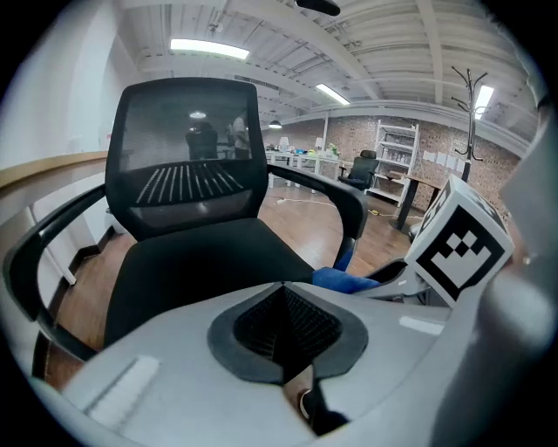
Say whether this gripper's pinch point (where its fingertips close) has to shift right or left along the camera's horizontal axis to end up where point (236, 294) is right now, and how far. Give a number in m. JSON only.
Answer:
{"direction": "left", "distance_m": 0.040}

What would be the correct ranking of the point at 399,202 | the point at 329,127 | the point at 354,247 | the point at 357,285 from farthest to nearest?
the point at 329,127, the point at 399,202, the point at 354,247, the point at 357,285

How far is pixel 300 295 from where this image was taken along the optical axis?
8.3 centimetres

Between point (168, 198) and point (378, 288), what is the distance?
1.683ft

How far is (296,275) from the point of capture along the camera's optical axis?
30.2cm

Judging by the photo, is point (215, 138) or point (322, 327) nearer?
point (322, 327)

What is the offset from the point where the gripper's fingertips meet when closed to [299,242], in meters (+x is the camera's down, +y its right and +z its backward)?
(0.146, 0.175, -1.126)

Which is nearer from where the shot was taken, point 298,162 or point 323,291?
point 323,291

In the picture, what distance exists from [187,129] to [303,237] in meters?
1.222

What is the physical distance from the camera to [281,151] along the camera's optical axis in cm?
291.5

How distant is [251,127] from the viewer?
390 mm

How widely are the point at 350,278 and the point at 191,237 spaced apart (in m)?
0.445

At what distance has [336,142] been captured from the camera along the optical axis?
14.169 feet

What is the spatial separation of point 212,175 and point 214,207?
111 mm

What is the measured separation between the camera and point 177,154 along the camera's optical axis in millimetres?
301

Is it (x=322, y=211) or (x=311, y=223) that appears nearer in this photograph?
(x=311, y=223)

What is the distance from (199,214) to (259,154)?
28.9cm

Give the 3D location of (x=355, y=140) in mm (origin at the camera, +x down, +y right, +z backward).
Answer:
(-2794, 2577, -3756)

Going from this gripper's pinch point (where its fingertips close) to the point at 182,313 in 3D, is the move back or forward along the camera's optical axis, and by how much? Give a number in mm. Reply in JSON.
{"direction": "back", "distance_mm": 54}

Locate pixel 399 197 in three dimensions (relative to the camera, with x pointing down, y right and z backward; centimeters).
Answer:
(-60.7, 306.8, -267.9)

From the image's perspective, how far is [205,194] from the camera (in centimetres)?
38.1

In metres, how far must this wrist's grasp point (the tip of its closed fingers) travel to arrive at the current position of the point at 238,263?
0.246

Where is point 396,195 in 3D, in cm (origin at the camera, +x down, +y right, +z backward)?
(-74.7, 330.0, -300.7)

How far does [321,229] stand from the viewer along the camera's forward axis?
4.883 feet

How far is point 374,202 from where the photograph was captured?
272.2 cm

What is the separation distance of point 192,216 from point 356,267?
114.0 centimetres

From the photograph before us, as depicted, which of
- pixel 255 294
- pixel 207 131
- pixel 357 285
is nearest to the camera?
pixel 255 294
